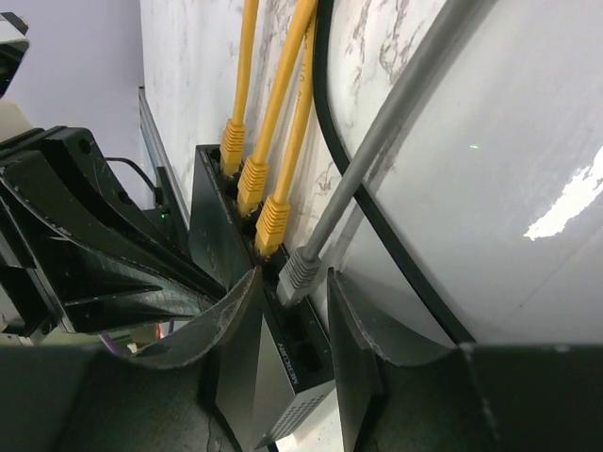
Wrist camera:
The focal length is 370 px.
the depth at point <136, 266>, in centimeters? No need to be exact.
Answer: 19 cm
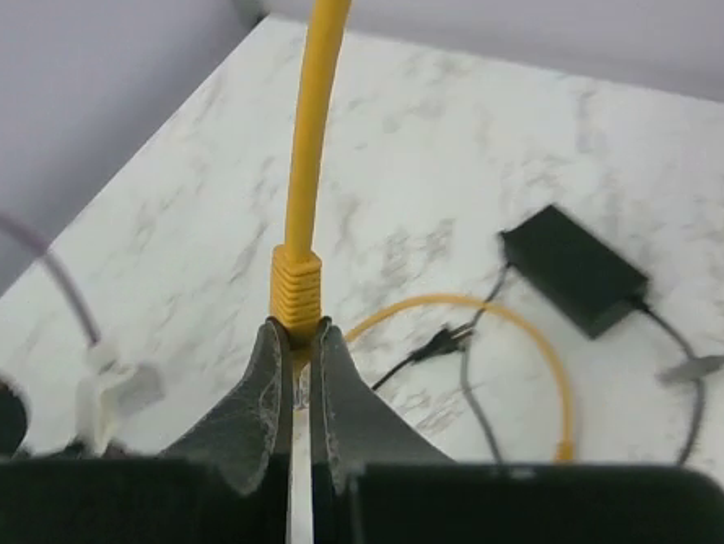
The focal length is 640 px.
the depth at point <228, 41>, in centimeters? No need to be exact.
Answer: 93 cm
